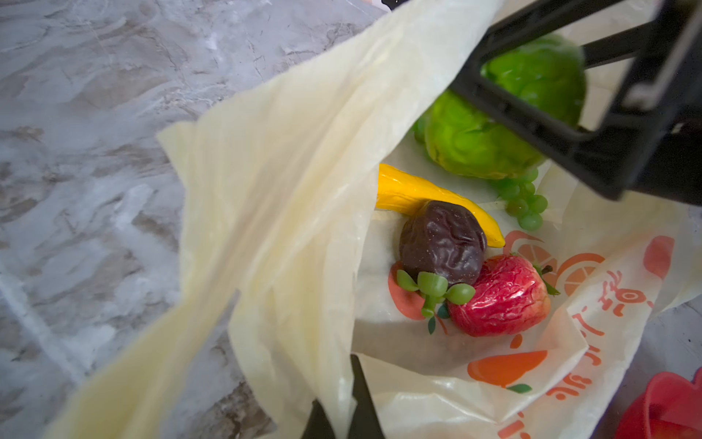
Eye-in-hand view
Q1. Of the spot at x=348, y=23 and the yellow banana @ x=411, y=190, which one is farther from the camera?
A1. spot at x=348, y=23

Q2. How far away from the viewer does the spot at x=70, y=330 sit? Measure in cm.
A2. 11.6

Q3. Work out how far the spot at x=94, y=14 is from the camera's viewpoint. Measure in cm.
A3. 19.0

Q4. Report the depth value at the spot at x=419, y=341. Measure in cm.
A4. 15.6

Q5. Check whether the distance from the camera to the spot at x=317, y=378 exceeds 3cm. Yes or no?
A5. Yes.

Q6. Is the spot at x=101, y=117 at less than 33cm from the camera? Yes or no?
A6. Yes.

